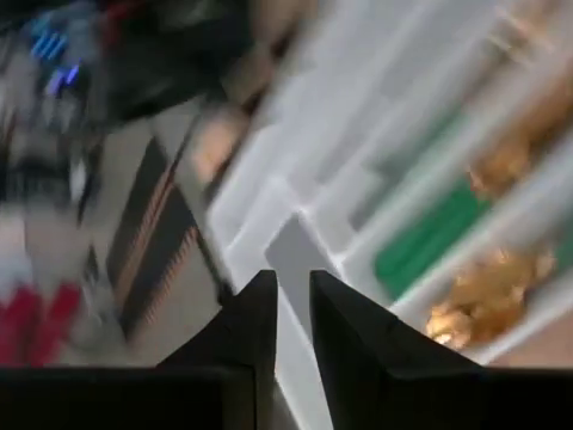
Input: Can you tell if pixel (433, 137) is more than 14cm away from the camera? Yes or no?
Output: yes
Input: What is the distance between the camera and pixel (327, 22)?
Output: 35.4cm
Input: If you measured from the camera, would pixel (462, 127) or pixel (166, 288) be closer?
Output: pixel (462, 127)
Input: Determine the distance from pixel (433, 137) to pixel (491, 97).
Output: 4.8cm
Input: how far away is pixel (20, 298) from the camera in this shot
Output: 302.1cm
